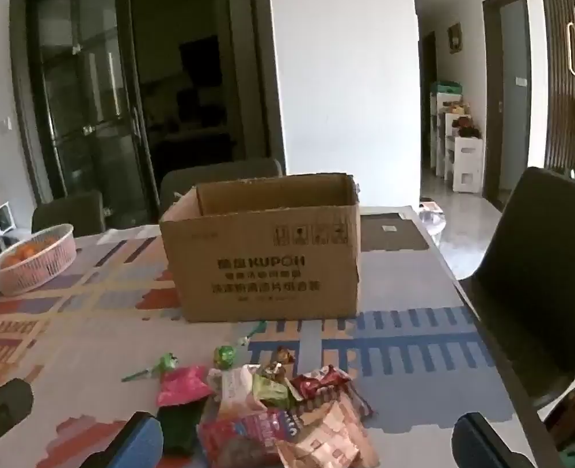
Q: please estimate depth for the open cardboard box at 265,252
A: 40 centimeters
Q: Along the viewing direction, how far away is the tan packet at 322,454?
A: 22 centimeters
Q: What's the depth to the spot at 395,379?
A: 33 centimeters
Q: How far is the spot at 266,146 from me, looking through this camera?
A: 169 centimeters
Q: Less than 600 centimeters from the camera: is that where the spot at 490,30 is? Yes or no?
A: yes
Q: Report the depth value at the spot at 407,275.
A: 52 centimeters
